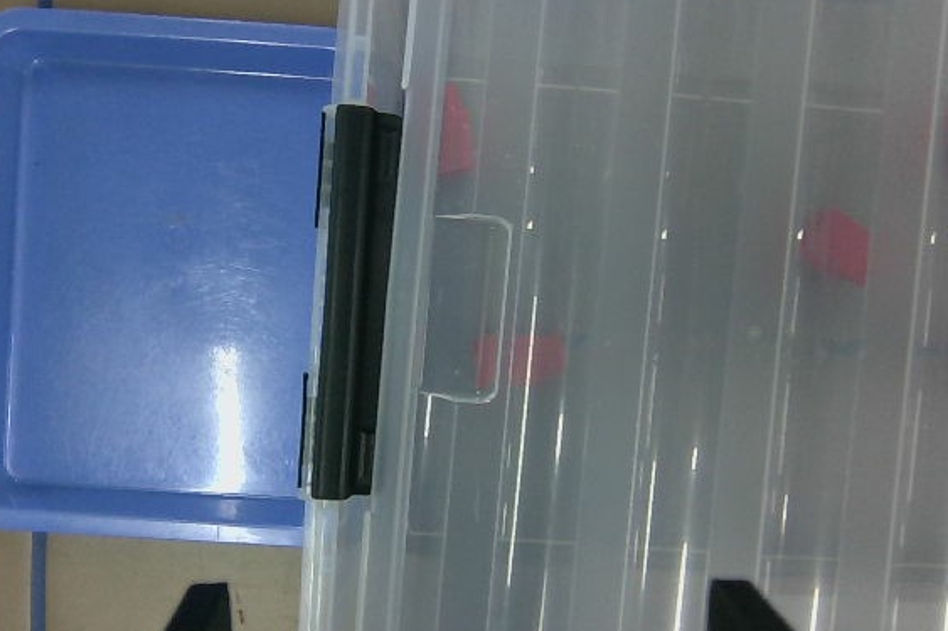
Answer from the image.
Q1. Give the pixel coordinates of any tray.
A1. (138,323)

